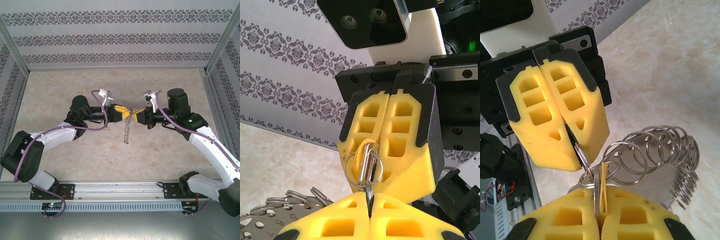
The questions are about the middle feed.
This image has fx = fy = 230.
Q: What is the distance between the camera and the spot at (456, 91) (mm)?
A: 150 mm
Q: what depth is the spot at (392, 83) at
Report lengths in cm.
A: 14.5 cm
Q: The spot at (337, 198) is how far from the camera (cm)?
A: 48.0 cm
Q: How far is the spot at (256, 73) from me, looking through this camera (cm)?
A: 65.4 cm
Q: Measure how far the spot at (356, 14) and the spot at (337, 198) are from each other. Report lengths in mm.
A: 423 mm
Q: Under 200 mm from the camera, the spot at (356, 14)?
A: yes
